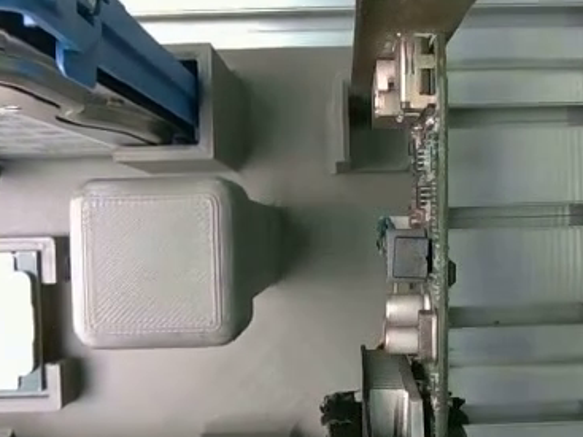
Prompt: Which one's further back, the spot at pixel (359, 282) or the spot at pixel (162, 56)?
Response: The spot at pixel (359, 282)

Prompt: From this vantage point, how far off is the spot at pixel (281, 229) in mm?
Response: Approx. 245 millimetres

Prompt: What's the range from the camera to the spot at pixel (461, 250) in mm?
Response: Approx. 243 millimetres

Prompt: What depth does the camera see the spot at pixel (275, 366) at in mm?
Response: Approx. 245 millimetres

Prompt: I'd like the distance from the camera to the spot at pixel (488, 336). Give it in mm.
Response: Approx. 241 millimetres

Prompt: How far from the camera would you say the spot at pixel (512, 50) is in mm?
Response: Approx. 241 millimetres

